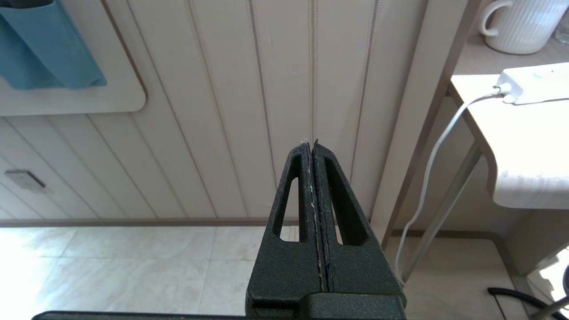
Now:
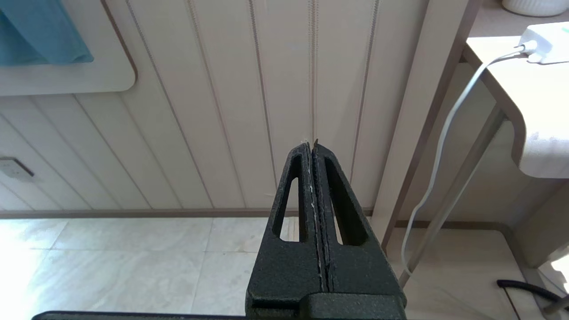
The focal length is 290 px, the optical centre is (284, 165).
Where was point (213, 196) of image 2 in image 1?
[216, 205]
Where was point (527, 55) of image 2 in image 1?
[503, 95]
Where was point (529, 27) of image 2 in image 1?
[504, 71]
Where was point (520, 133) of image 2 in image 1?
[493, 170]
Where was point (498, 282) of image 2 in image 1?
[489, 290]
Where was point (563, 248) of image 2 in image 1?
[551, 257]
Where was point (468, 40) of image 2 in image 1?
[453, 78]
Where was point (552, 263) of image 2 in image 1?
[540, 271]
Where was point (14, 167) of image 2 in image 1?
[27, 179]
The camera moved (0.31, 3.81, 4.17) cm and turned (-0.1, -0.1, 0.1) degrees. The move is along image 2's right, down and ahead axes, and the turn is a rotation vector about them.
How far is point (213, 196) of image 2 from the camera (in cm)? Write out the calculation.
In image 1: (216, 205)
Lens distortion: small
Corrected for the turn = (216, 205) rotated by (0.1, 0.1, -0.1) degrees = (217, 205)
Parallax in y = 205 - 196 = 9 px, too small to triangulate
Depth by eye: about 93.3 cm
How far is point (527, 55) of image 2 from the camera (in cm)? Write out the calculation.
In image 1: (503, 95)
Lens distortion: small
Corrected for the turn = (503, 95) rotated by (0.1, 0.1, -0.1) degrees = (504, 94)
Parallax in y = 94 - 55 = 39 px
Pixels from centre = 94 - 165 = -71 px
Depth = (focal length * move down - pixels from centre * move ahead) / parallax = (290 * 3.81 - (-71) * 4.17) / 39 = (1104.9 - (-296.07)) / 39 = 1400.97 / 39 = 35.9 cm
